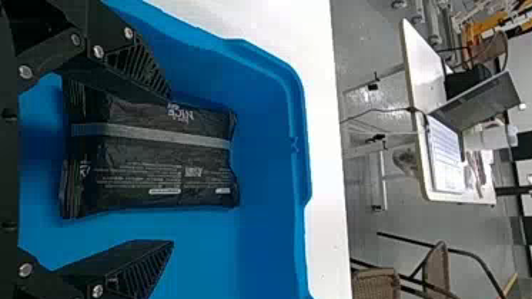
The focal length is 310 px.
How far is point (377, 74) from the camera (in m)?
1.16
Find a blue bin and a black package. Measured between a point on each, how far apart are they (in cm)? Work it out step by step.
Blue bin: at (230, 295), depth ≈ 28.1 cm
Black package: at (146, 160), depth ≈ 21.2 cm
Difference across the image ≈ 13.0 cm
Depth difference = 28.1 − 21.2 = 6.9 cm
Straight-line distance = √(difference across the image² + depth difference²) = √(13.0² + 6.9²) = 14.7 cm
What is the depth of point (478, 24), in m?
5.18
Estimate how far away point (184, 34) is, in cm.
20.4
